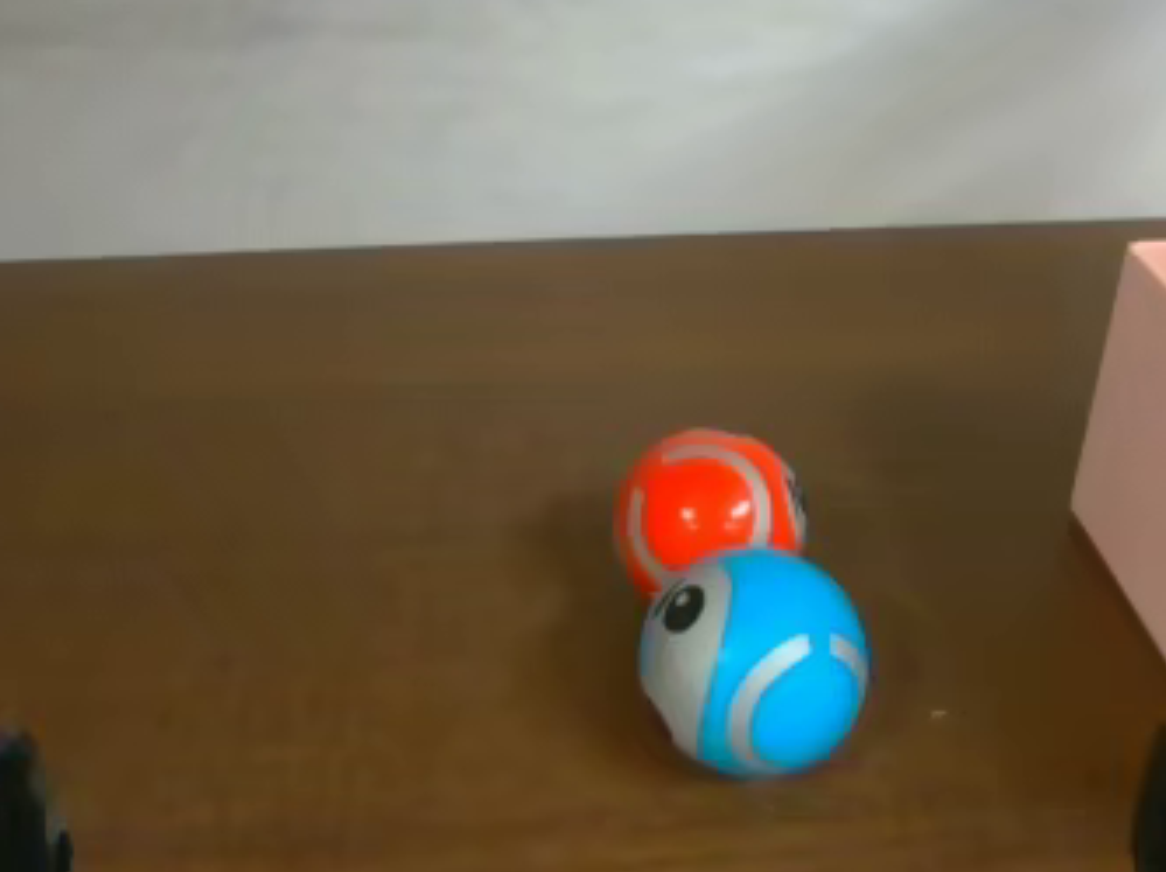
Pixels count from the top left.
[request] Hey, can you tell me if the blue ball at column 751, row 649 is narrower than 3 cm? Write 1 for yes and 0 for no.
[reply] 0
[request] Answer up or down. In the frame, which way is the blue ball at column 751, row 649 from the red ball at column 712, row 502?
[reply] Down.
